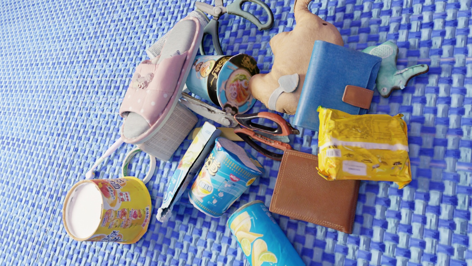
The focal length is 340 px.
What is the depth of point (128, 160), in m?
0.71
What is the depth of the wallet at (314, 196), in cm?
50.5
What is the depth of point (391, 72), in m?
0.50
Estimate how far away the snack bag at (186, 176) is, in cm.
60.2
